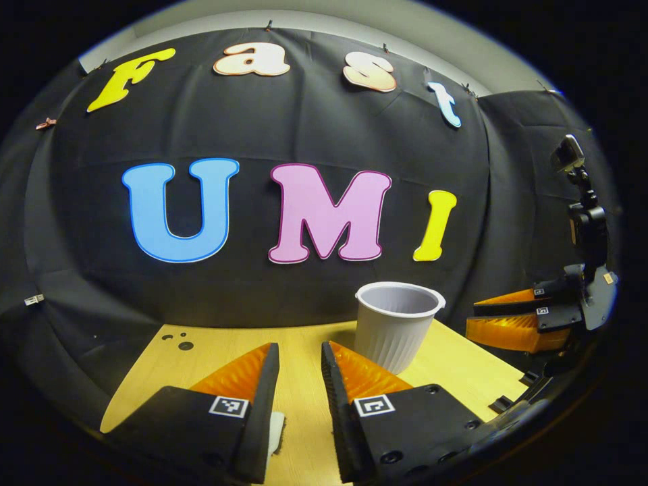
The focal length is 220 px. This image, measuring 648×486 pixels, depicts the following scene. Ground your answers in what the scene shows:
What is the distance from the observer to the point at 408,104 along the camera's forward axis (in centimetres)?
60.1

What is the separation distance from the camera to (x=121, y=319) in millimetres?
432

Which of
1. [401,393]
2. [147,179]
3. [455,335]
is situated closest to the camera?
[401,393]

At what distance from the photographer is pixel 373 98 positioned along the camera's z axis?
56.4 cm

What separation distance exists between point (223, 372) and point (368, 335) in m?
0.454

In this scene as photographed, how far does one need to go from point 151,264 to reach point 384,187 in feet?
2.446

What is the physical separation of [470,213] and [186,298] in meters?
1.123

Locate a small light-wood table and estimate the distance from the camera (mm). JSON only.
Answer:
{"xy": [179, 361], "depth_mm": 421}

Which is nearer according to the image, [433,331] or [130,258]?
[130,258]

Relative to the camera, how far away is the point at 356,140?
576mm

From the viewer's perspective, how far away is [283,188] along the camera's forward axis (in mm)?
550

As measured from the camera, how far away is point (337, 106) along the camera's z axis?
0.531 m

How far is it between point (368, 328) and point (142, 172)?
0.753 m

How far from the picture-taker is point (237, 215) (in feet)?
1.746

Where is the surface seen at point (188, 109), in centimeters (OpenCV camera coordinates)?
(-35.2, -43.2, 39.8)

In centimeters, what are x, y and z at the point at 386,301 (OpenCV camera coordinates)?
(19.2, 19.6, 61.0)

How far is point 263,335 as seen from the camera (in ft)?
2.122

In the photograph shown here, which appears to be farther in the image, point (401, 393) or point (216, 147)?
point (216, 147)
